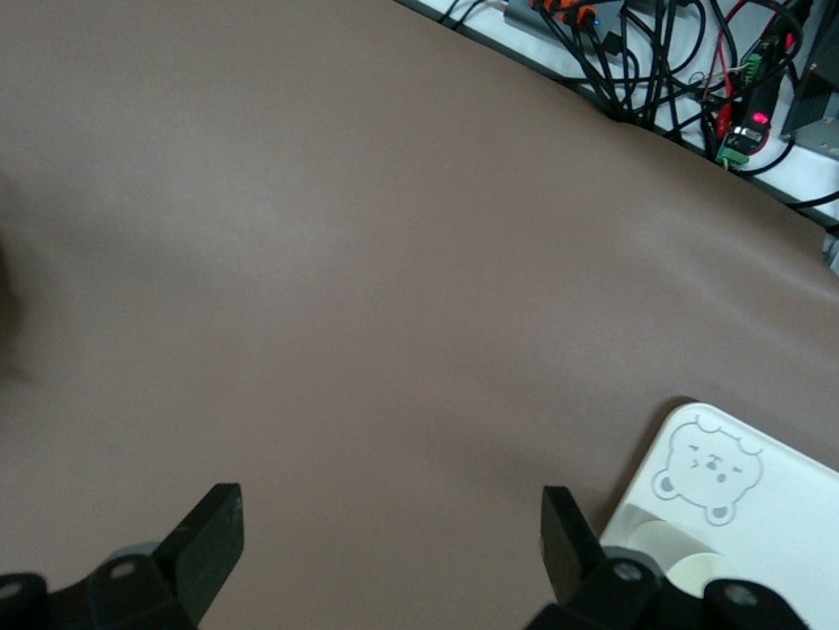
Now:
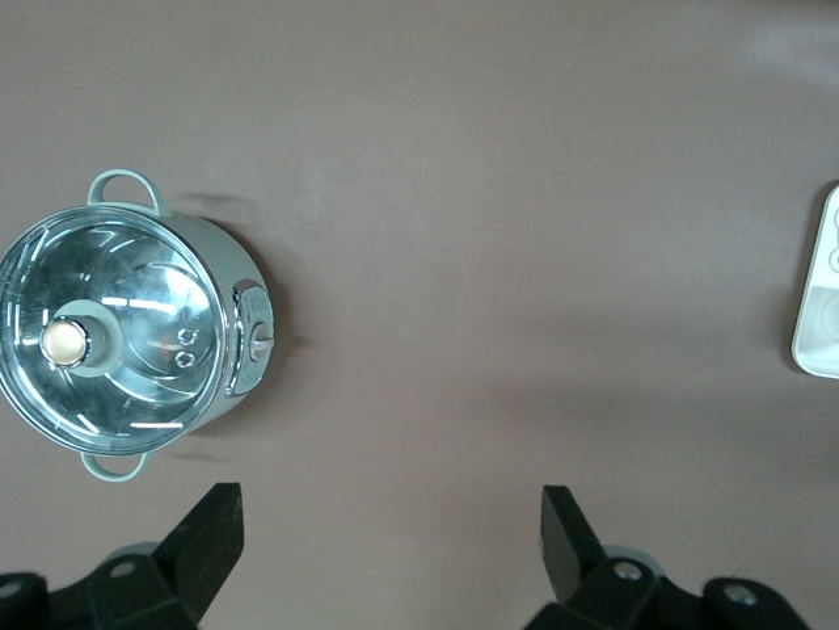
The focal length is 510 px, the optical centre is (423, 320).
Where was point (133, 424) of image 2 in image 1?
out of view
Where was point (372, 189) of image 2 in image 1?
[171, 223]
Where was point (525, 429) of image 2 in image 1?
[261, 566]
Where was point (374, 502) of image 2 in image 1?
hidden
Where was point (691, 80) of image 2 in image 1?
[572, 235]
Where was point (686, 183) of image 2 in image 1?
[532, 344]
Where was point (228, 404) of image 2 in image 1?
out of view
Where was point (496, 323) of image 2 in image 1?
[267, 431]
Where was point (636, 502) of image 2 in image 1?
out of view
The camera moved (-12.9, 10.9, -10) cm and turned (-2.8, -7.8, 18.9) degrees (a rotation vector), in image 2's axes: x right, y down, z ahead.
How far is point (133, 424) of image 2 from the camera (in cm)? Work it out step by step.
Same point in image 1: out of view, so can't triangulate
Estimated depth ≈ 51.4 cm
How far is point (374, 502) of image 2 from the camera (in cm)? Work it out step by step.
Same point in image 1: hidden, so can't triangulate
Estimated depth ≈ 62.7 cm
